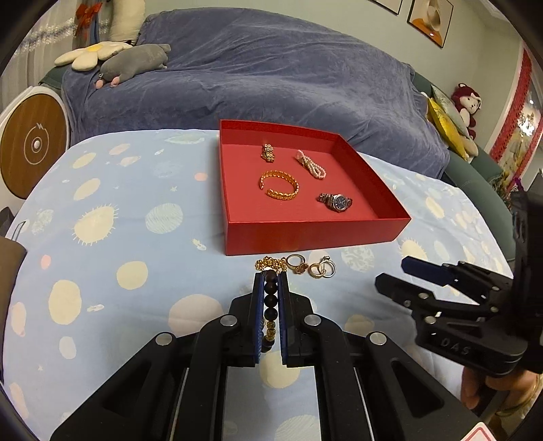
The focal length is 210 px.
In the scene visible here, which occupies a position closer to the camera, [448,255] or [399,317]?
[399,317]

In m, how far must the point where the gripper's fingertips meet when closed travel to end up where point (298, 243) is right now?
0.092

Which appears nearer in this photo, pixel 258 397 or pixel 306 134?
pixel 258 397

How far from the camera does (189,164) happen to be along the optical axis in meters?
0.294

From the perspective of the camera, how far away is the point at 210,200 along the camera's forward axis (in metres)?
0.254

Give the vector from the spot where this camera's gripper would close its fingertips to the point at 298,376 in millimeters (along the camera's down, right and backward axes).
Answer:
(88, 21, -11)

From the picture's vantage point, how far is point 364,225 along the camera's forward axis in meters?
0.220

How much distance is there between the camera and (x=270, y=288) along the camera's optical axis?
112 millimetres

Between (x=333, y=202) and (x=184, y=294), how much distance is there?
0.724 ft

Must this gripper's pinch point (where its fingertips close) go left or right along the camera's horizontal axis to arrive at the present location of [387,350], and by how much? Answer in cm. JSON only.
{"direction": "right", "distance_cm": 3.8}

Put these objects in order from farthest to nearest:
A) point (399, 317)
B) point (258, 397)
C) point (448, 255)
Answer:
point (448, 255), point (399, 317), point (258, 397)

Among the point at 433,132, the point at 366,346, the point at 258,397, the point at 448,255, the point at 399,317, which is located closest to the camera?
the point at 366,346

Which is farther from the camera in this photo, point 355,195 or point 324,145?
point 324,145

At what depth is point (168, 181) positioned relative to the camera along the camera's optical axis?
26.0 centimetres

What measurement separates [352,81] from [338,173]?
1.092m

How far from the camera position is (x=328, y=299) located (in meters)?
0.198

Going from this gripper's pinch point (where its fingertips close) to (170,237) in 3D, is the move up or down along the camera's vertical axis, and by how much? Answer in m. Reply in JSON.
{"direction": "up", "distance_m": 0.024}

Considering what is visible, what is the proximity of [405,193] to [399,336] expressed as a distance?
0.311 m

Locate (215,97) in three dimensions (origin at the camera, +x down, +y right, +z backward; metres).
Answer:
(-0.516, -0.227, -0.697)

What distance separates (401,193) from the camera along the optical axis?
14.65 inches

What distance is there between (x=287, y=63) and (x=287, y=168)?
1.001 m

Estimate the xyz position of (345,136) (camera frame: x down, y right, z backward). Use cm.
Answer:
(-41.0, 32.5, -83.6)

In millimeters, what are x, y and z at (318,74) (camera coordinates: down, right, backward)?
(-884, 263, -951)

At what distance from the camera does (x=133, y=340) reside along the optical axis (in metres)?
0.129

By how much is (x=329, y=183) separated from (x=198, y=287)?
0.848 ft

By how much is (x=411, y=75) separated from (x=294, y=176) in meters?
1.780

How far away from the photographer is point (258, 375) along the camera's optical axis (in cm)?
13.7
